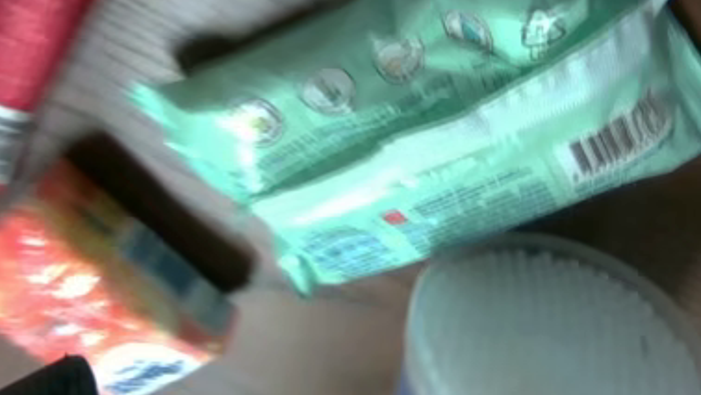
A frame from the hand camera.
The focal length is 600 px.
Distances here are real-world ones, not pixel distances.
[INFO] point (677, 13)–point (592, 366) distance: 3.5 in
[INFO] farther of point (592, 366) and point (82, 349): point (82, 349)
[INFO] closer: point (564, 201) or point (638, 6): point (638, 6)
[INFO] point (177, 212) to point (82, 349) straight line: 1.9 in
[INFO] point (177, 212) depth estimate: 7.6 in
[INFO] more remote of point (651, 230) and point (677, 13): point (651, 230)
